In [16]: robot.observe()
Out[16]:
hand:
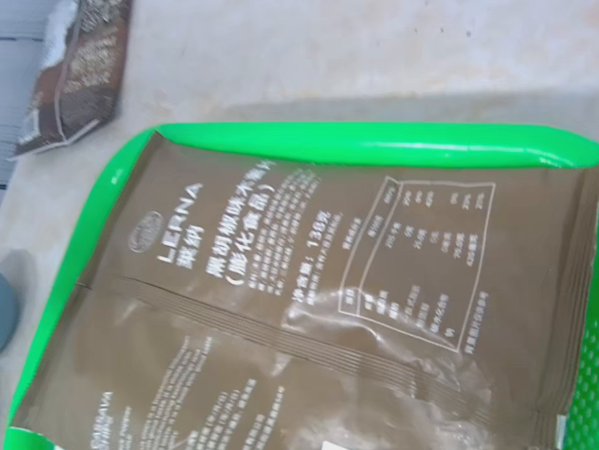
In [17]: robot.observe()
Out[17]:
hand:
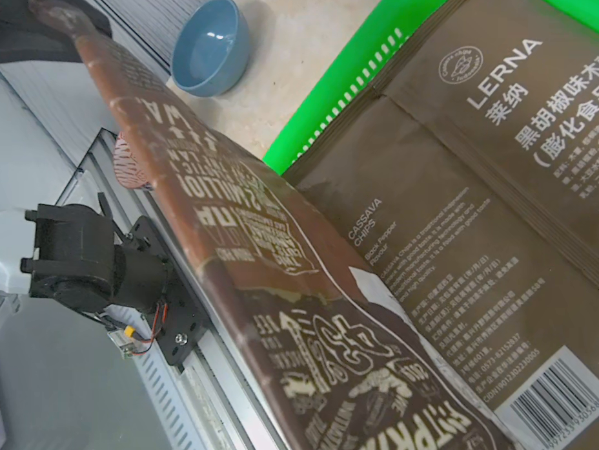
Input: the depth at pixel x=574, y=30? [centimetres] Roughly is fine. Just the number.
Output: 23
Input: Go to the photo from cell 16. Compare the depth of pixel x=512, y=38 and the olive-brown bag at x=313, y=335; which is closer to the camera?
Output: olive-brown bag at x=313, y=335
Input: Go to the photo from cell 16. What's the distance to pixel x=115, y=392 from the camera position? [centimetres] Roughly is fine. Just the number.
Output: 24
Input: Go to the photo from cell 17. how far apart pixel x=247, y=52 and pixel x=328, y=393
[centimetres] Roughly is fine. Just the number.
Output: 52
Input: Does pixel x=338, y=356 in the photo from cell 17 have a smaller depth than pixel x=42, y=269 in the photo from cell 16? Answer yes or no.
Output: yes
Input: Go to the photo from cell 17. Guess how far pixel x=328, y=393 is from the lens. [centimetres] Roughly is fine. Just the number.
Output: 10
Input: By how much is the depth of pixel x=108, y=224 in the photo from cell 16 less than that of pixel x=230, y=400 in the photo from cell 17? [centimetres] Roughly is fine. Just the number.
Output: 14
